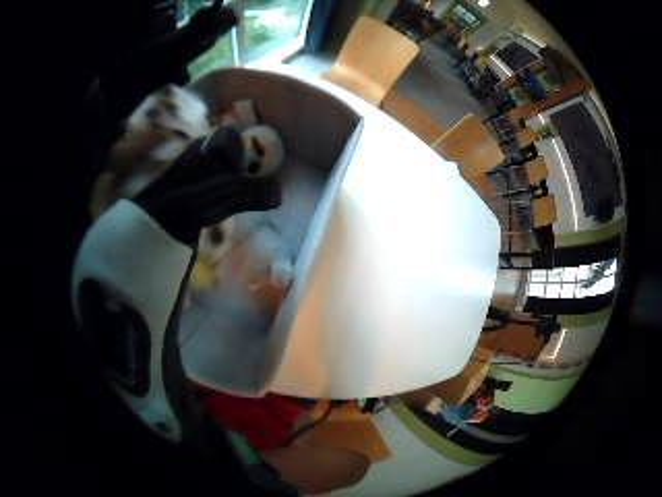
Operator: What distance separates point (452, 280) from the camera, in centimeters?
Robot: That's 40.6 cm.
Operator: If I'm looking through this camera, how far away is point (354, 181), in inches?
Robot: The camera is 13.8 in from point (354, 181).
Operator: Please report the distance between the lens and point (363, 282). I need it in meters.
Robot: About 0.339 m.
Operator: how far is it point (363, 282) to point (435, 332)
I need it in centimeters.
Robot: Just about 31.5 cm.
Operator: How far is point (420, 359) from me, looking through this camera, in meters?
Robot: 0.363 m or so.
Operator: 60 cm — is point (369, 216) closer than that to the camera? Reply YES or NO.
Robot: YES.
